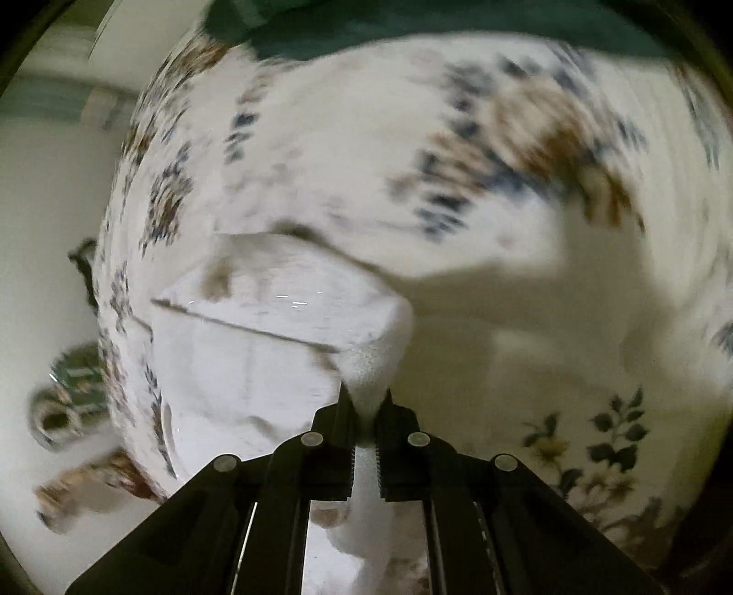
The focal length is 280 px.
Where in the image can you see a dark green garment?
[412, 27]

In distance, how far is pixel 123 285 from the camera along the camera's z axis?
1.336 feet
